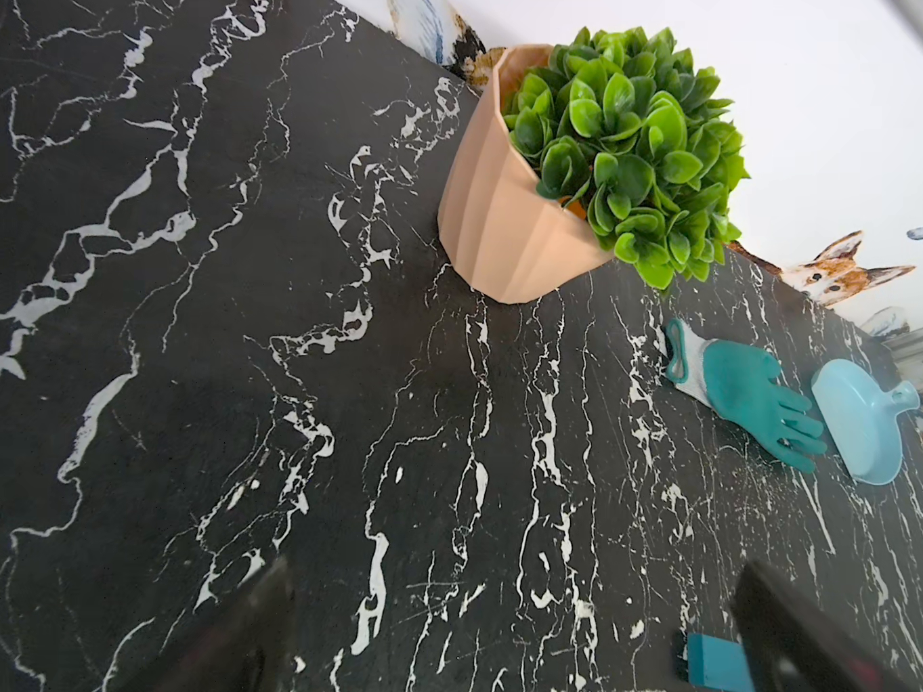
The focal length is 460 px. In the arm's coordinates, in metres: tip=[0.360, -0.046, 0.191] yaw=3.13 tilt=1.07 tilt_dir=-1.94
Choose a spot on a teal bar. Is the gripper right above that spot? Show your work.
Teal bar: pixel (718, 664)
Where the gripper would land: (330, 591)
Offset right in the image ≈ 0.266 m
Offset up in the image ≈ -0.042 m
Image right, in the arm's axes = (cos(yaw), sin(yaw)) = (cos(3.13), sin(3.13)) = (-1.000, 0.012)
Image up, in the arm's axes = (-sin(yaw), cos(yaw)) = (-0.012, -1.000)
Move = offset right × image right + offset up × image up = 0.266 × (-1.000, 0.012) + (-0.042) × (-0.012, -1.000) = (-0.265, 0.045) m
Goal = tip + move = (0.360, -0.046) + (-0.265, 0.045) = (0.095, -0.001) m
Distance to move = √((-0.265)² + 0.045²) = 0.269 m
Lined up (within 0.02 m)? 0.269 ≥ 0.02, so no
